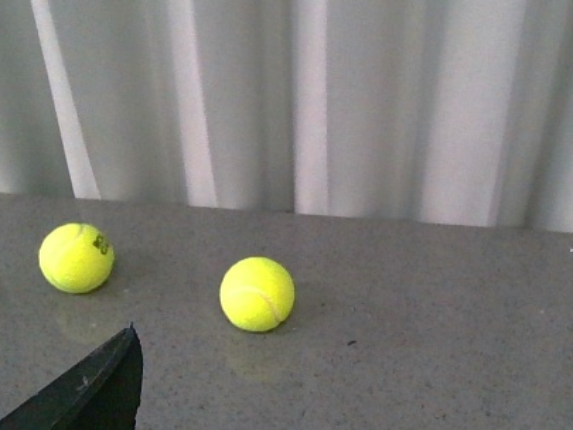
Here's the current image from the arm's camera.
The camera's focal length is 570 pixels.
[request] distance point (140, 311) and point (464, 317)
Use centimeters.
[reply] The distance is about 31.4 centimeters.
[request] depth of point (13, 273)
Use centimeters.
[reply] Estimated at 61.3 centimeters.
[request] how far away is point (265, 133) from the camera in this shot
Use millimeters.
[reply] About 695 millimeters from the camera.
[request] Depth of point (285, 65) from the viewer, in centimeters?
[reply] 64.2 centimeters, roughly.
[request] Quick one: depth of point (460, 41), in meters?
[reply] 0.589 meters.
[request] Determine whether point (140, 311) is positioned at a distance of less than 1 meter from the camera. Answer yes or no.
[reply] Yes
